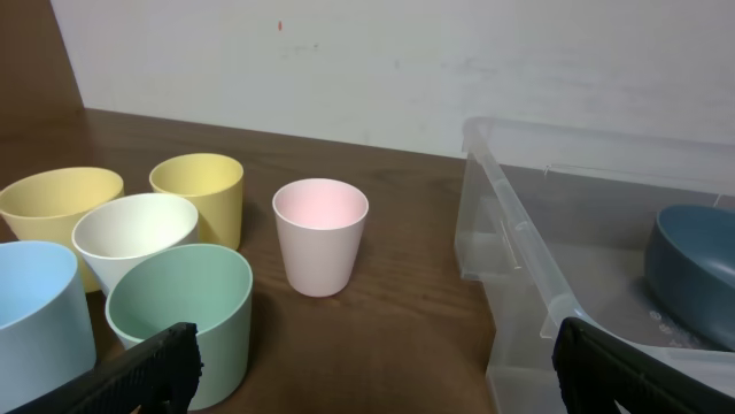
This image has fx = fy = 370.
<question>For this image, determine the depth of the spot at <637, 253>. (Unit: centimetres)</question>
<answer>42.3 centimetres</answer>
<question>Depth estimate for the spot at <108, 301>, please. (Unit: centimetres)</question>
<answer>19.7 centimetres</answer>
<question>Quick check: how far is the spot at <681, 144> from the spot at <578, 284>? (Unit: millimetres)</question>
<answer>168 millimetres</answer>
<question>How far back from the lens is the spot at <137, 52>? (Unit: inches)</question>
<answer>23.2 inches</answer>
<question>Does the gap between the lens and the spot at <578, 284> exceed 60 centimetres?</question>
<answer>no</answer>
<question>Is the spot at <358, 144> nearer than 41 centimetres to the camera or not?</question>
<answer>no</answer>
